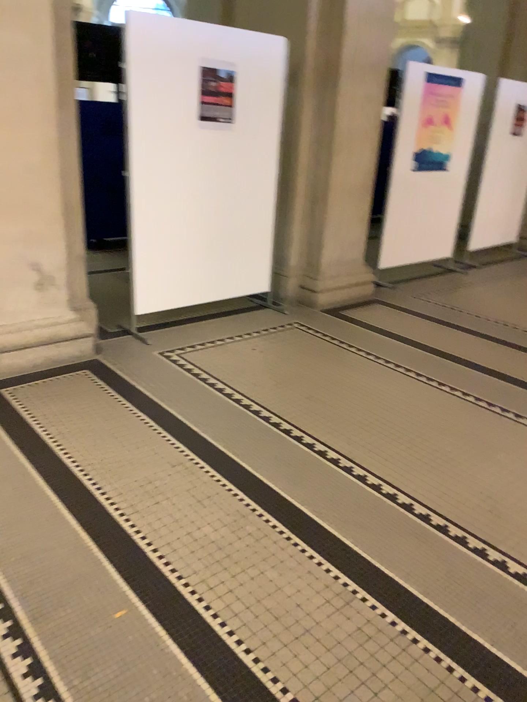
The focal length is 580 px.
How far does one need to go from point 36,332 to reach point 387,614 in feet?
7.98

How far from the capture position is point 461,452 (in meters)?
2.78

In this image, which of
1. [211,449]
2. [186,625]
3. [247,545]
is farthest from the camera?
[211,449]

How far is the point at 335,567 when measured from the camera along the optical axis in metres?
2.01

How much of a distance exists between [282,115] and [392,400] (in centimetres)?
239

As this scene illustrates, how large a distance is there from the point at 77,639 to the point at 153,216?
2.76m

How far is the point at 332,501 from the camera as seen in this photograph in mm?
2354

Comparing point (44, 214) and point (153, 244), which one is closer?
point (44, 214)

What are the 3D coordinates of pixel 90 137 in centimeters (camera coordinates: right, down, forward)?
(-101, -121, 341)

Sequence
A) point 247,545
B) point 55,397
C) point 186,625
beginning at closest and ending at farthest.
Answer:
point 186,625
point 247,545
point 55,397

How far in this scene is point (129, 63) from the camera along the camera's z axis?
3.44 m

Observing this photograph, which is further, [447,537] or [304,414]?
[304,414]

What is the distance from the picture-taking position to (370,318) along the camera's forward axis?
4582mm

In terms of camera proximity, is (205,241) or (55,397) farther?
(205,241)

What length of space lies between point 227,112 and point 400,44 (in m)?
1.66

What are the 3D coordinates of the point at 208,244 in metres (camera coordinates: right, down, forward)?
(-0.38, -0.71, 4.17)

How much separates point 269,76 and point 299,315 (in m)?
1.73

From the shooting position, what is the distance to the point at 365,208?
4.77 metres

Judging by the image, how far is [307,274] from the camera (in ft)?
15.8

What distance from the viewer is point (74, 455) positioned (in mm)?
2543

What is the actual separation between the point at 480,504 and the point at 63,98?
2.81m

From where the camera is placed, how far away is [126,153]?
355 centimetres

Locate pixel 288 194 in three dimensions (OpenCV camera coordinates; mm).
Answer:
(204, -1177, 4613)
